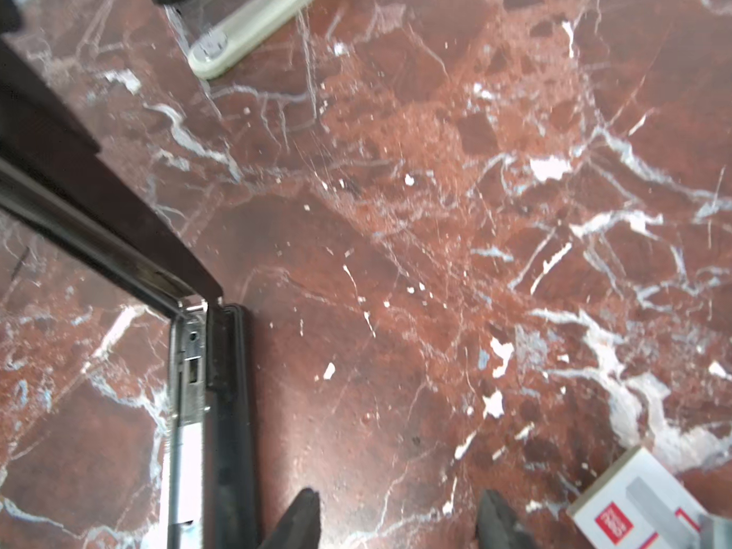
Gust hitting the black stapler seen at (229, 421) on its outward-facing side: would it move left or right in the photo? -> right
Would the centre of the photo get closer to the black stapler seen at (229, 421) if the black stapler seen at (229, 421) were nudged slightly rightward? -> yes
If something struck the shiny metal rail seen at (189, 448) on its right as seen in the photo, would the shiny metal rail seen at (189, 448) move toward the edge or the middle of the frame? -> the edge
If a wipe transition reveals the image starting from the left edge, is the gripper revealed before or after the shiny metal rail seen at (189, 448)? -> after
